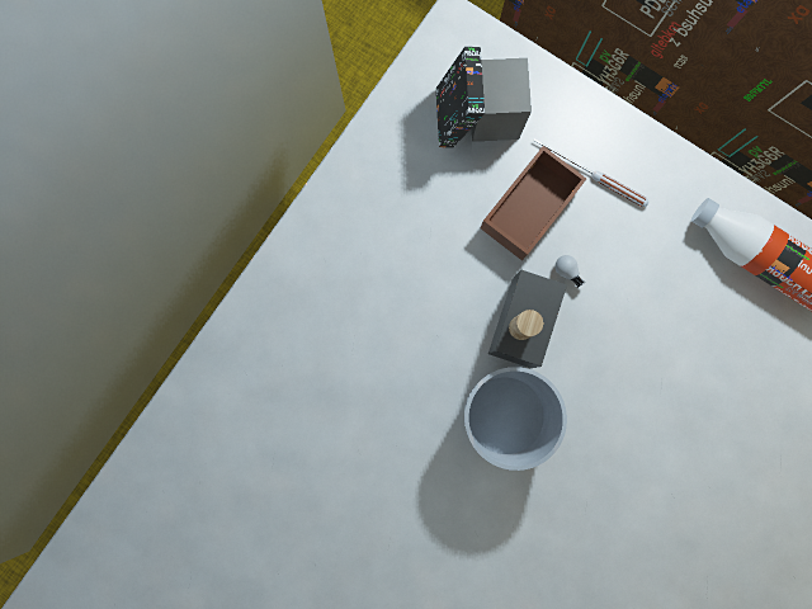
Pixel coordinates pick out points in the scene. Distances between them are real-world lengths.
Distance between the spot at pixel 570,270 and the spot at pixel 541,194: 9 centimetres
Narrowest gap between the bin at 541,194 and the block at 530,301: 2 centimetres
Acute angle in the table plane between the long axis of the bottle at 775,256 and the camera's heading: 56 degrees
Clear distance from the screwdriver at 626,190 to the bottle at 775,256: 5 centimetres
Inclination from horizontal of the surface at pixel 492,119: 89 degrees
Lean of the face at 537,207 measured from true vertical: 90 degrees
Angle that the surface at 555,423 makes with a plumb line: 4 degrees
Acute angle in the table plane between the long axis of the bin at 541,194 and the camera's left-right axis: 52 degrees
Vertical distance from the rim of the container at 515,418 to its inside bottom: 7 centimetres
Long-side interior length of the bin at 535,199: 10 centimetres
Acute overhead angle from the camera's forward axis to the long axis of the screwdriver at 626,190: 59 degrees
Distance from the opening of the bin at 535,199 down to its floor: 3 centimetres
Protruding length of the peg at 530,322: 5 centimetres
